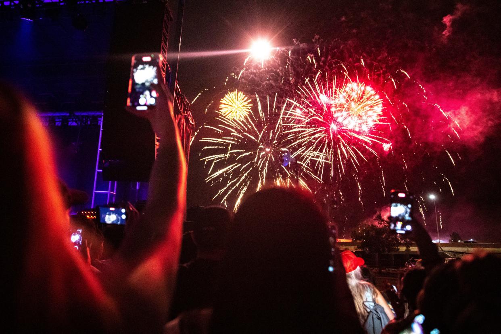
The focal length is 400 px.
The actual distance between the smartphone located at 144,81 and pixel 33,168 is close to forty-four centimetres.
The distance between the lens and pixel 33,168 is seventy-one centimetres.
The distance from pixel 153,254 to pixel 165,168 is eighteen centimetres.
